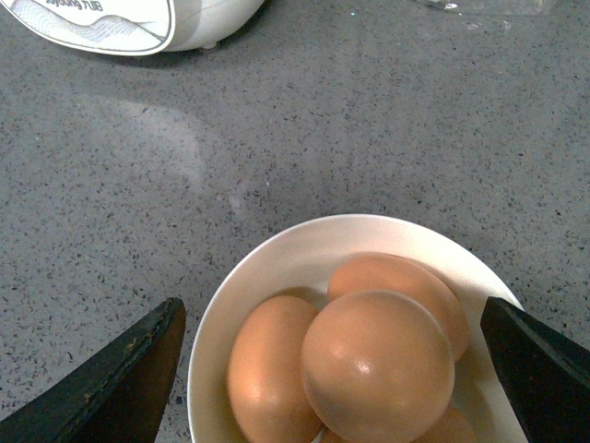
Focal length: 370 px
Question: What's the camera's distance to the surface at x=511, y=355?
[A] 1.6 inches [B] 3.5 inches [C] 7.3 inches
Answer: B

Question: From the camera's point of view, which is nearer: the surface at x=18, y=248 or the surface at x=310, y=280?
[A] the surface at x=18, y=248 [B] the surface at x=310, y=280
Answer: B

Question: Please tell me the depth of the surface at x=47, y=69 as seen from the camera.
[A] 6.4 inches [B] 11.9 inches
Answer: B

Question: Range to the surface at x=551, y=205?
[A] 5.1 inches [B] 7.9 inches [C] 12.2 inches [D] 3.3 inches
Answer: B

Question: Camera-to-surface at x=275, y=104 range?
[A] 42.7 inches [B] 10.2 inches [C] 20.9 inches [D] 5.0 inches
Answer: B

